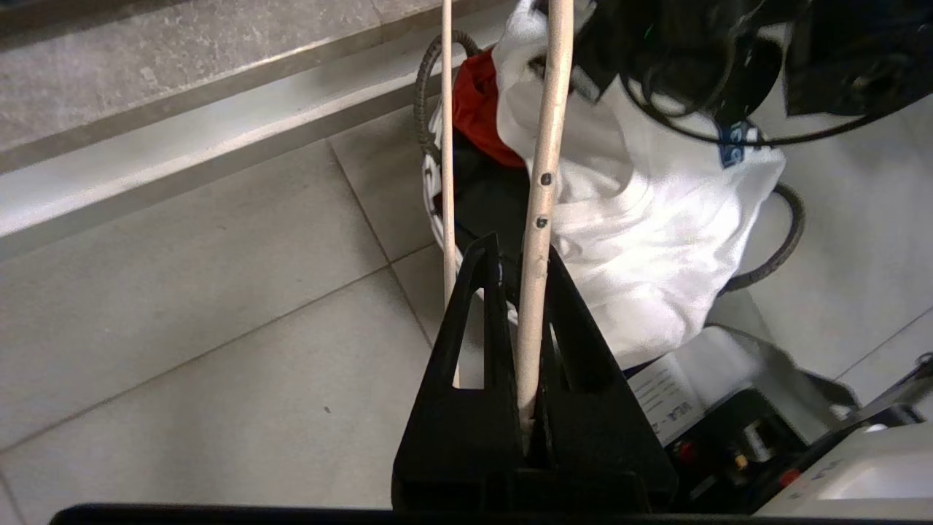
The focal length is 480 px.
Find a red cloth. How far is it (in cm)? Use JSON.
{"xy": [474, 84], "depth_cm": 50.9}
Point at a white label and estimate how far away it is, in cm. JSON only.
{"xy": [668, 399], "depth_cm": 60.7}
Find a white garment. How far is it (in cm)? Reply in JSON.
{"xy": [656, 208], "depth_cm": 45.8}
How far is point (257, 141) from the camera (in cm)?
71.8
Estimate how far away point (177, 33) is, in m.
0.51
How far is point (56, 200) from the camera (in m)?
0.64
